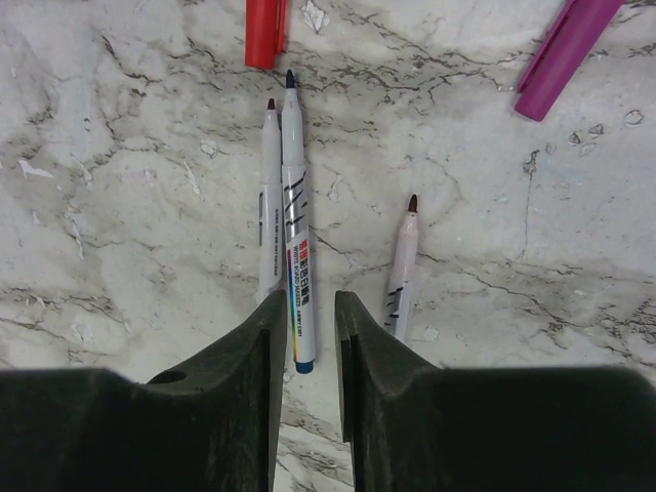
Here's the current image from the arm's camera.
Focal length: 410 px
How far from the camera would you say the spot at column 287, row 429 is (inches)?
about 8.7 inches
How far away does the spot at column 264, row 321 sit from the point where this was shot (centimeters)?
about 10.9 centimeters
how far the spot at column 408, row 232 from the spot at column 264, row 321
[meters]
about 0.078 meters
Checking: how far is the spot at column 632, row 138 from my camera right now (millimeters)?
about 143 millimeters
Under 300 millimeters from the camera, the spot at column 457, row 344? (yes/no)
yes
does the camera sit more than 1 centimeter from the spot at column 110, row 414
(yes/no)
yes
